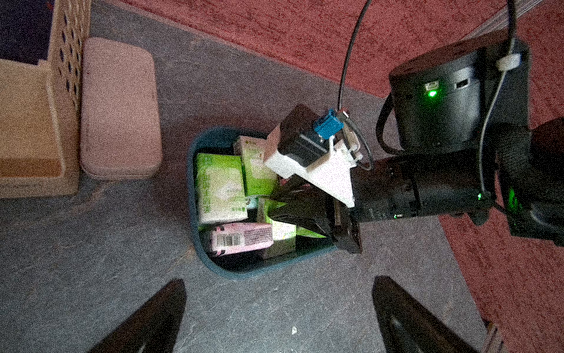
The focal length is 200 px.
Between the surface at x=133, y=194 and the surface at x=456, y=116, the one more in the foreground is the surface at x=456, y=116.
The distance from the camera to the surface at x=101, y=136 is 20.3cm.
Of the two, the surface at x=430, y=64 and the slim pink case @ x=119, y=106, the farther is the slim pink case @ x=119, y=106.
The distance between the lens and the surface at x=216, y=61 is 36.3cm.
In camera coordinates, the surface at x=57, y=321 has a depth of 16.5cm.
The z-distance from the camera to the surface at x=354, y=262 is 36.9cm.
